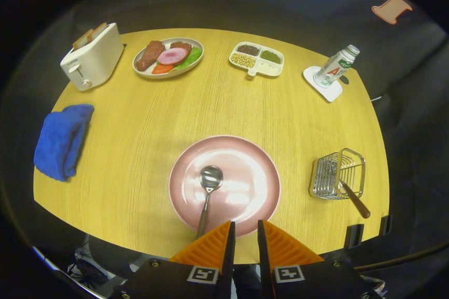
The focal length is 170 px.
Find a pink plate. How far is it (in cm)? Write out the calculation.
Pixel: (255, 171)
Edges: (169, 176), (280, 193)
Apparent size = sqrt((280 - 169)^2 + (193 - 176)^2) = 112 px
True size: about 20.7 cm
Depth = focal length * true size / apparent size = 170 * 20.7 / 112 = 31.4 cm
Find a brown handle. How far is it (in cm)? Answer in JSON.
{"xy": [355, 200], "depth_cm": 22.5}
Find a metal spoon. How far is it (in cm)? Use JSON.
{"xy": [209, 187], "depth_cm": 29.7}
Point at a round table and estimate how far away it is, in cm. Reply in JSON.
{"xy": [145, 134], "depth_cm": 31.0}
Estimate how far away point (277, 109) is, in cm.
41.3
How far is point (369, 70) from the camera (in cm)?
57.9
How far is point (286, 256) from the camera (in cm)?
8.7
